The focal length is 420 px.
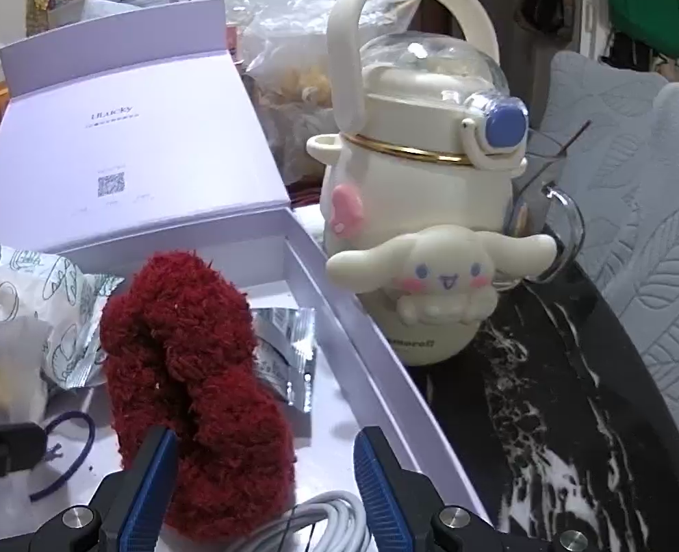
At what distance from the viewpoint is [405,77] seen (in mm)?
158

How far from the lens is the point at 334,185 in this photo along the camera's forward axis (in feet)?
0.62

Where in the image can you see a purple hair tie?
(70,452)

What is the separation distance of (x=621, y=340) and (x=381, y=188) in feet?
0.75

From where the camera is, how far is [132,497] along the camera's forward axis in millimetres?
73

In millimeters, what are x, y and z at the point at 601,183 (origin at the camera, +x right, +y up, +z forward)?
(436, 160, 588)

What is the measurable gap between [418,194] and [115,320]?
12.6 centimetres

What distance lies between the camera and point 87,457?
161mm

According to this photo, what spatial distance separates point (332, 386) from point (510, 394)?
0.10 m

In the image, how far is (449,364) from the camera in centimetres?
23.5

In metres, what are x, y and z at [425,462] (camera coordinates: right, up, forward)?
(0.032, -0.064, 0.135)

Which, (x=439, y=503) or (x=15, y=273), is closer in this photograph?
(x=439, y=503)

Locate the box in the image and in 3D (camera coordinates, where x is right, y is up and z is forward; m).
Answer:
(385, 363), at (0.019, -0.034, 0.163)

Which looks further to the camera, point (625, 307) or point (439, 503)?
point (625, 307)

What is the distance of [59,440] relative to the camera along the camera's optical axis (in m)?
0.17

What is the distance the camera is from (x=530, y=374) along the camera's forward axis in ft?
0.76

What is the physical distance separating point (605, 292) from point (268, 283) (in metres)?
0.35

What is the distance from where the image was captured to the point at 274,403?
12.9cm

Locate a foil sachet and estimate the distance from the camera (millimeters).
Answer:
(289,349), 200 millimeters
